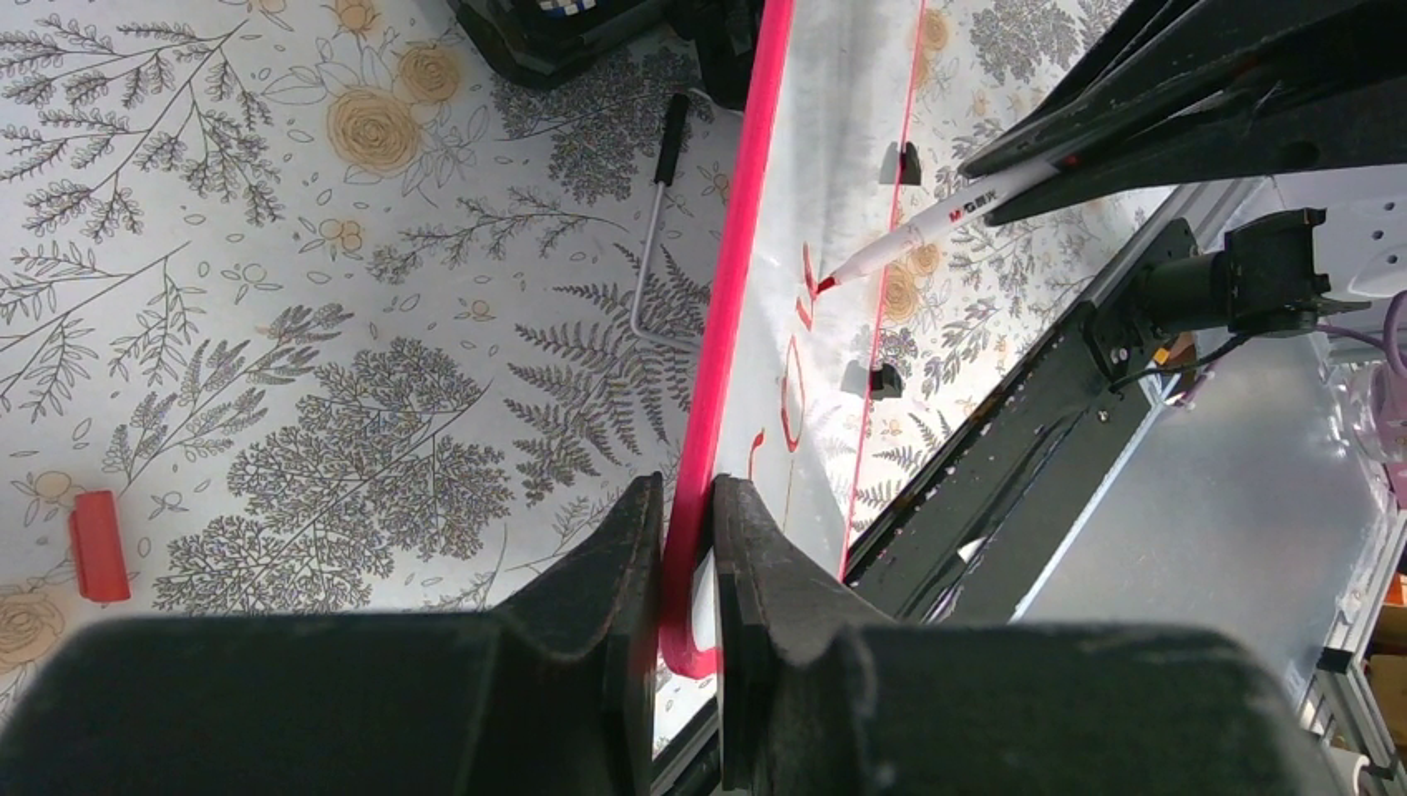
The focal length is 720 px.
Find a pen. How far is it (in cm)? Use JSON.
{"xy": [994, 189], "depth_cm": 21.2}
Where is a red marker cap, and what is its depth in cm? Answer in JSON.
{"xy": [95, 538], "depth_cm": 26.3}
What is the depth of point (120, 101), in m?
0.281
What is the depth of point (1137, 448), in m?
0.613
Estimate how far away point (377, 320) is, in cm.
32.2
